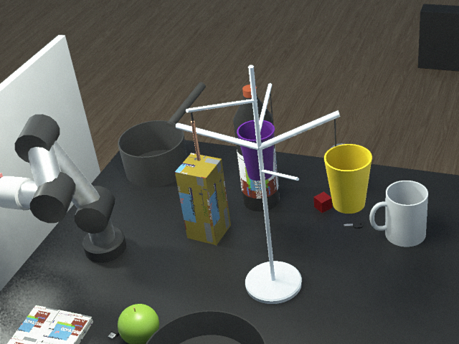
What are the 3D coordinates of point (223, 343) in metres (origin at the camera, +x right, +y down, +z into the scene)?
(-0.012, 0.334, 1.466)

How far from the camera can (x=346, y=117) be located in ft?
11.846

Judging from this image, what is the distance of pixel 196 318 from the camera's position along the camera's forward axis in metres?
1.485

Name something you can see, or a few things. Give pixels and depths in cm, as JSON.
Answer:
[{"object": "mug", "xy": [402, 217], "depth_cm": 159.1}, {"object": "cup", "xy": [252, 154], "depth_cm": 150.9}]

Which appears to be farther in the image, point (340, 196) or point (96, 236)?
point (96, 236)

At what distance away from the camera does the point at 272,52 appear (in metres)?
4.238

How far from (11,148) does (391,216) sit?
3.090 feet

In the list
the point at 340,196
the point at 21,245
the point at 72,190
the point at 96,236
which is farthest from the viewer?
the point at 21,245

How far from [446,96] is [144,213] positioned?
227.6cm

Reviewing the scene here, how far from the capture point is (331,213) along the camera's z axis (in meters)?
1.755

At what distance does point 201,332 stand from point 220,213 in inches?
12.03

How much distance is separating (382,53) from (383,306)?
2792 mm

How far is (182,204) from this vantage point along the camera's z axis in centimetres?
167.8

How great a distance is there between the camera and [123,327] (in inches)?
57.22

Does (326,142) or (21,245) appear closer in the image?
(21,245)

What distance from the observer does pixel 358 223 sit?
1711 millimetres

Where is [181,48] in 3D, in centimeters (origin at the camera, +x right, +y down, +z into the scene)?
(-28.3, -72.2, 440.8)

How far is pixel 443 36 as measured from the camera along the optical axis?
3763mm
